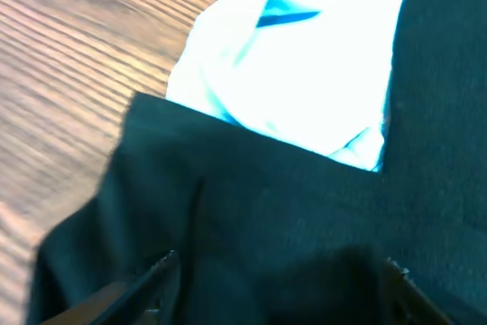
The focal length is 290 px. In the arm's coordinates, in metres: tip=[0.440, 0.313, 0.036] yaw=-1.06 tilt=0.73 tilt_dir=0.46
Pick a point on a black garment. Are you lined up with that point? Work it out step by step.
Black garment: at (271, 215)
Going straight down, the gripper lands at: (276, 263)
Error right in the image ≈ -0.002 m
Error up in the image ≈ 0.019 m
Image right, in the arm's axes = (cos(yaw), sin(yaw)) = (cos(-1.06), sin(-1.06)) = (0.489, -0.872)
Image up, in the arm's axes = (-sin(yaw), cos(yaw)) = (0.872, 0.489)
Move = error right * image right + error up * image up = -0.002 * (0.489, -0.872) + 0.019 * (0.872, 0.489) = (0.016, 0.011) m
New position = tip + move = (0.440, 0.313) + (0.016, 0.011) = (0.456, 0.324) m
Distance to move = sqrt(0.016^2 + 0.011^2) = 0.019 m
Lined up (within 0.02 m)? 0.019 < 0.02, so yes
